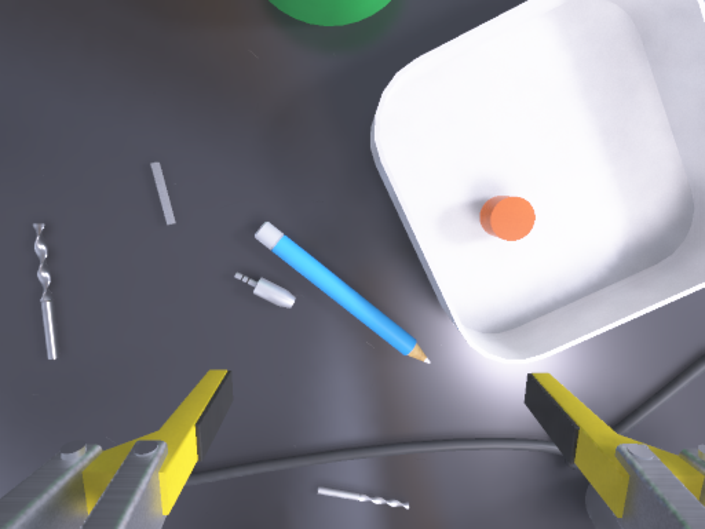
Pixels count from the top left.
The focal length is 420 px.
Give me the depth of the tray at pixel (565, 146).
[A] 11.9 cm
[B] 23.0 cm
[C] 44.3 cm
B
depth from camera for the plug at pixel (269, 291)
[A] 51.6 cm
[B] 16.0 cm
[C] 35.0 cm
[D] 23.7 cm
D
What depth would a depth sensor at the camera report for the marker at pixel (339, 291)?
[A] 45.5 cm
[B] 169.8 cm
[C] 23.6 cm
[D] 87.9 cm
C
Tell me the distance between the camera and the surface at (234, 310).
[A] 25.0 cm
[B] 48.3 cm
A
